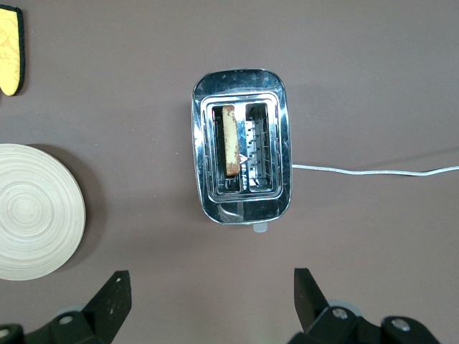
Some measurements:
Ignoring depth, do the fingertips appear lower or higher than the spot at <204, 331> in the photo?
Higher.
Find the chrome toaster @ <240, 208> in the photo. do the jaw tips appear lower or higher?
Lower.
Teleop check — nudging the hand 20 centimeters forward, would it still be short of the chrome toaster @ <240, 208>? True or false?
True.
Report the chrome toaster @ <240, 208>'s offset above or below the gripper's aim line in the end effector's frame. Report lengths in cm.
3.0 centimeters down.
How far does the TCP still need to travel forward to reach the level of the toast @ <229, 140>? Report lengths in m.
~0.259 meters.
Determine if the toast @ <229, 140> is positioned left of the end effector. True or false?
False.
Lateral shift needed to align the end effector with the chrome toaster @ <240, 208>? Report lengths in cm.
2.9 centimeters right.
